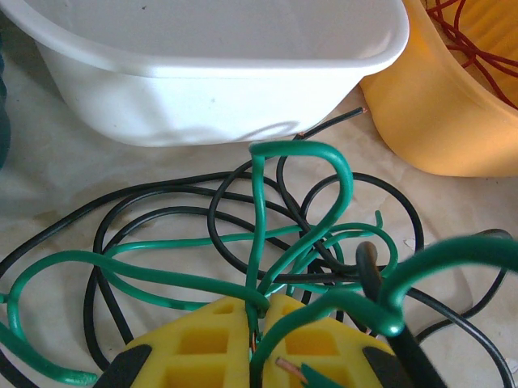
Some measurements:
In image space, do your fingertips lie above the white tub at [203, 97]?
no
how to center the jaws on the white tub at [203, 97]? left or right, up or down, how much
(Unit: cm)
left by 1.9 centimeters / up by 5.4 centimeters
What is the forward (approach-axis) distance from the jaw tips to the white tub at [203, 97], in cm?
4.8 centimeters
